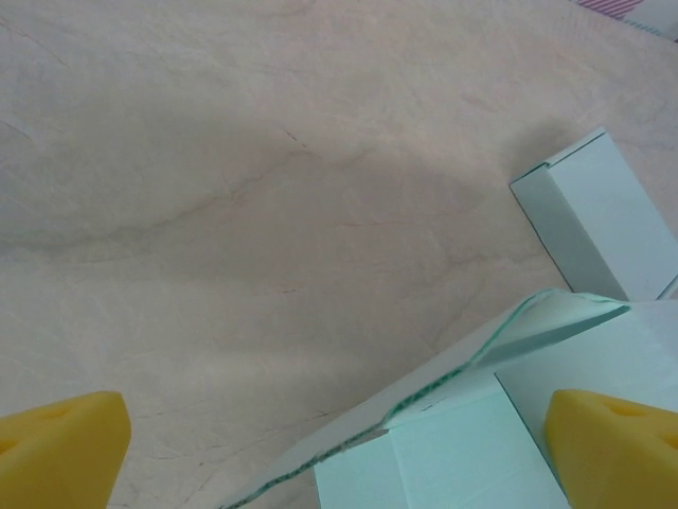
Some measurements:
I need the actual distance from pixel (248,57) to pixel (446,124), not the on-screen one. Reply in plain English.
Measured point to point, pixel (248,57) and pixel (446,124) are 0.177 m apart.
I'm checking: pixel (105,216) further than 0.1 m from the camera? True or false?
true
Is pixel (216,321) in excess of 0.1 m from the lens? True or false?
true
what is distance between pixel (165,487) and pixel (105,216)
Reply in plain English.
Taking depth into account, pixel (165,487) and pixel (105,216) are 0.154 m apart.
Find the real distance, not the image one, between pixel (216,321) and pixel (426,285). Reply in plain English.
A straight line from pixel (216,321) to pixel (426,285) would be 0.155 m long.
Give the depth of pixel (426,285) relative to the camera. Reply in plain English.
The distance from the camera to pixel (426,285) is 0.313 m.
As seen in the photo, which lies farther from the camera: pixel (307,38) or pixel (165,487)? Reply in plain English.
Of pixel (307,38) and pixel (165,487), the one with the larger depth is pixel (307,38).
